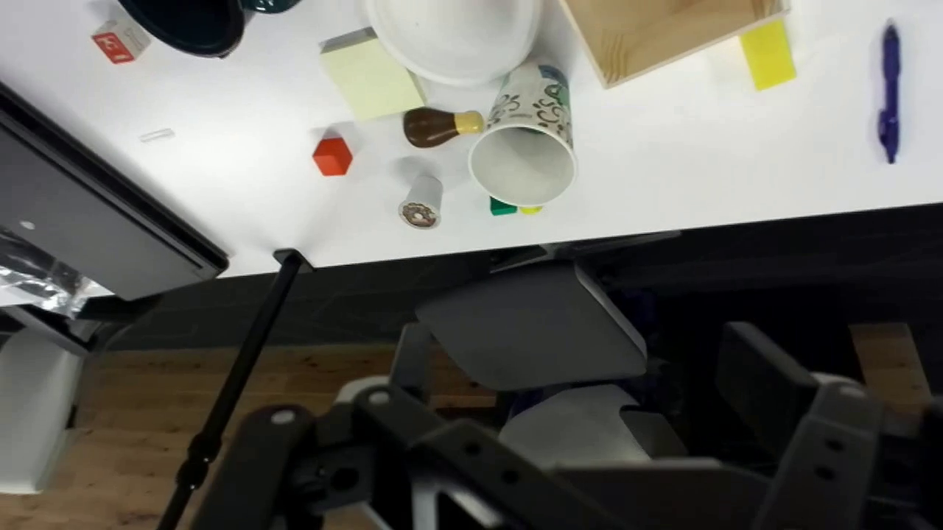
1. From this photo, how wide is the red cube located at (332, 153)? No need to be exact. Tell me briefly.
roughly 4 cm
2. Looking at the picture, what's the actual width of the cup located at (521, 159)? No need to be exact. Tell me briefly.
Approximately 8 cm.
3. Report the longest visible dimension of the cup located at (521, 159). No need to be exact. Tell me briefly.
Looks like 12 cm.
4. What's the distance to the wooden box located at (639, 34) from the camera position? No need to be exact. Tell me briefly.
Around 42 cm.
